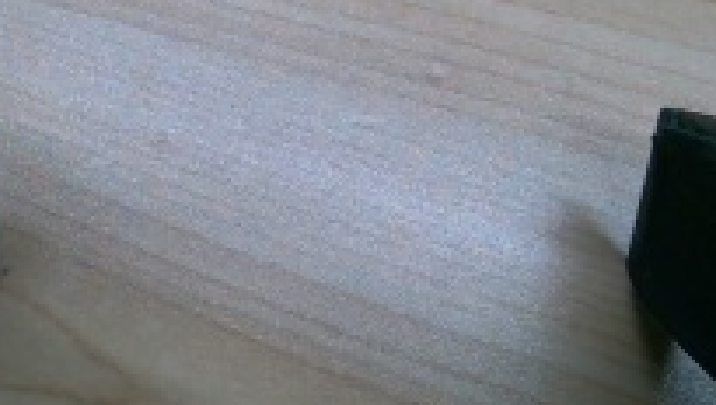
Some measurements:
Q1. Along the viewing direction, how far away is the spot at pixel (99, 141)?
(A) 5.3 cm
(B) 10.3 cm
(C) 20.3 cm
A1. (B) 10.3 cm

Q2. Tell me how far into the scene the spot at pixel (501, 329) sits, measured from the camera.
(A) 18.1 cm
(B) 56.2 cm
(C) 10.2 cm
(D) 31.9 cm
A2. (C) 10.2 cm

Q3. the spot at pixel (134, 291) further than 4 cm from cam
(A) No
(B) Yes
A3. (B) Yes

Q4. Work out how far the spot at pixel (598, 281) is from the spot at pixel (501, 329).
(A) 1.5 cm
(B) 5.9 cm
(C) 3.0 cm
(D) 11.6 cm
A4. (A) 1.5 cm

